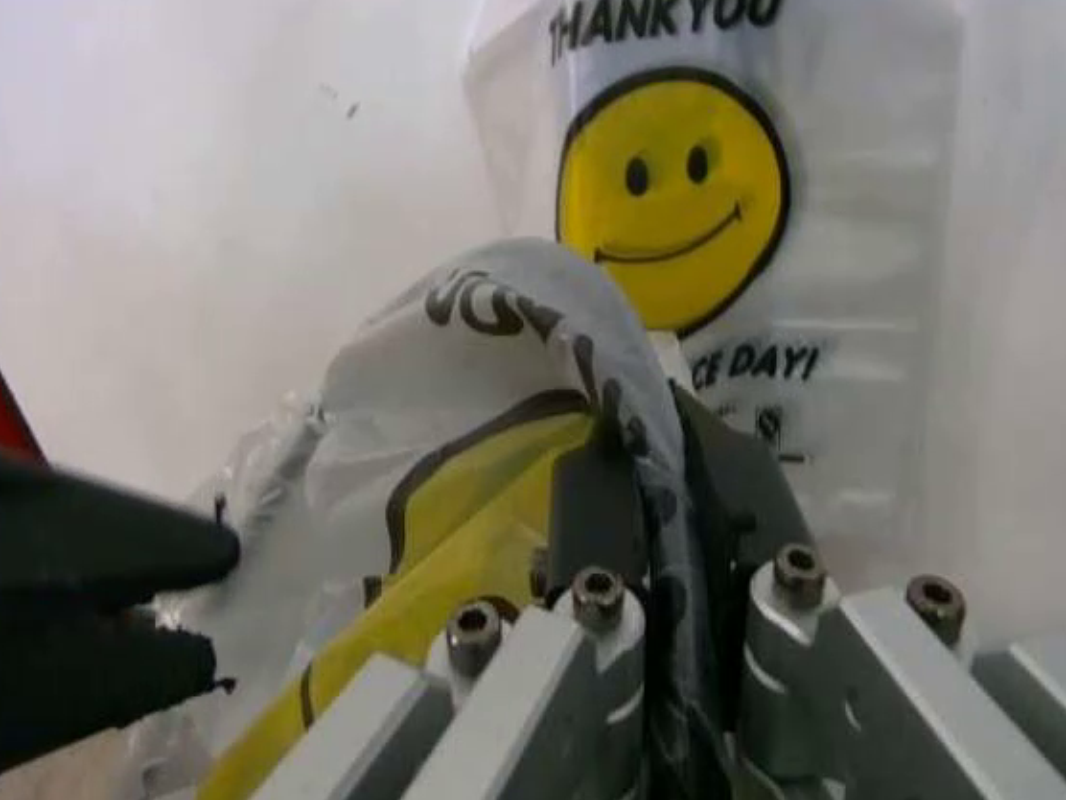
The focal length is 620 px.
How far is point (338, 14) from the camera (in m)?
0.42
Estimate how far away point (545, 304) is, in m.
0.13
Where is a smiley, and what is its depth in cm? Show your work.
Pixel: (672, 198)
Opposite edges: (590, 104), (758, 269)
Size in the image = √((758 - 590)² + (269 - 104)²) = 235 px
True size ≈ 13.2 cm
Distance from the camera = focal length × true size / size in the image = 620 × 13.2 / 235 = 34.8 cm
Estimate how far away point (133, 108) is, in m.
0.49
